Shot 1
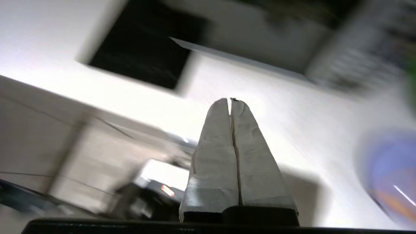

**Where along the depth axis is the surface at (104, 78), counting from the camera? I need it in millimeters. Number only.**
577

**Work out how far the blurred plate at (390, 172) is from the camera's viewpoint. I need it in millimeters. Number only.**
466

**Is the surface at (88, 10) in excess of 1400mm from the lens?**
No.

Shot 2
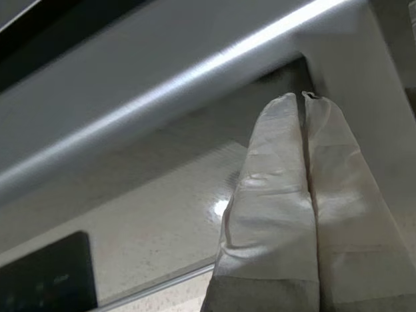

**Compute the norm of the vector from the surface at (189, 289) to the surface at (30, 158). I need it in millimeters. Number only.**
293

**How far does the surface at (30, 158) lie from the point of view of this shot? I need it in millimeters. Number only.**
135

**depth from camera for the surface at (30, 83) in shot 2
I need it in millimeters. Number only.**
137

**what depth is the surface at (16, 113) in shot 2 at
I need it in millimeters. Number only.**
139

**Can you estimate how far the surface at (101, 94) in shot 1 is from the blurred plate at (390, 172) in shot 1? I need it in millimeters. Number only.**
729

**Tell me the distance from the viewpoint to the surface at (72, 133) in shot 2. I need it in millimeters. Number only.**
126

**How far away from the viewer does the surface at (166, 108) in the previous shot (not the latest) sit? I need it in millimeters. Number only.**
537

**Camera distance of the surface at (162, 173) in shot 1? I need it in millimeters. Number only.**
484

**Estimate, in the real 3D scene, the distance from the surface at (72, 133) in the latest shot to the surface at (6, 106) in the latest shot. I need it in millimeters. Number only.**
30

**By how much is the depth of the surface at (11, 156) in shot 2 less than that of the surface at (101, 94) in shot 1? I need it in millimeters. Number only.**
423

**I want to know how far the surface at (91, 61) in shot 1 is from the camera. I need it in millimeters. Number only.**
598

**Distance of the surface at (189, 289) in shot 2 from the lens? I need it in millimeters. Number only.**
399

